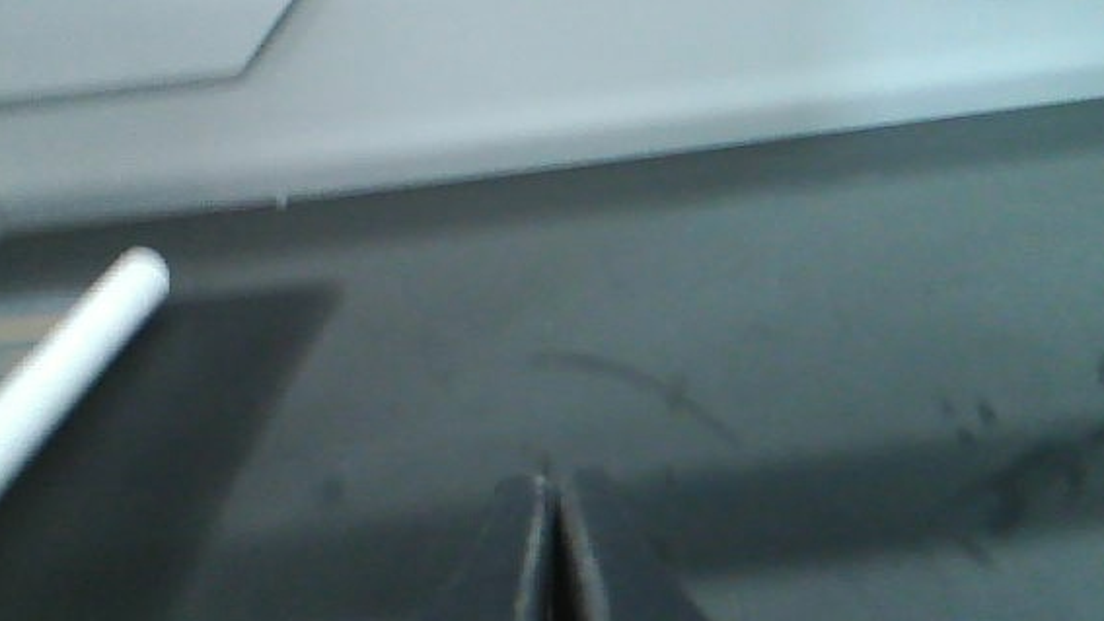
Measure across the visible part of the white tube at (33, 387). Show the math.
True size: about 3.5 cm
Endpoints: (13, 371), (64, 413)
Size in the image = sqrt((64 - 13)^2 + (413 - 371)^2) = 66 px
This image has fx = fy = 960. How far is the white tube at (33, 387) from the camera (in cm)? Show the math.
Depth = focal length * true size / size in the image = 960 * 3.5 / 66 = 50.9 cm
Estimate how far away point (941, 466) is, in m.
0.443
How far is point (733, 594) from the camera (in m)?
0.379
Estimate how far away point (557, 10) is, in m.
0.905
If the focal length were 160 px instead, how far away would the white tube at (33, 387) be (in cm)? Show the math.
Depth = focal length * true size / size in the image = 160 * 3.5 / 66 = 8.5 cm
